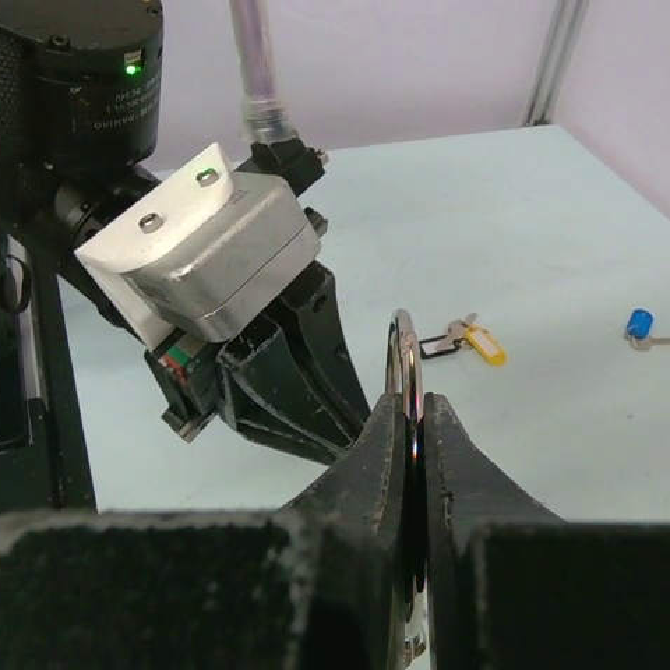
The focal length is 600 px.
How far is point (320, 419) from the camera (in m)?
0.243
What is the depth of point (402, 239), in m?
0.669
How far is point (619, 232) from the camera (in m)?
0.744
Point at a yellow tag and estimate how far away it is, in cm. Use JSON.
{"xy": [478, 335], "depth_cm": 57.3}
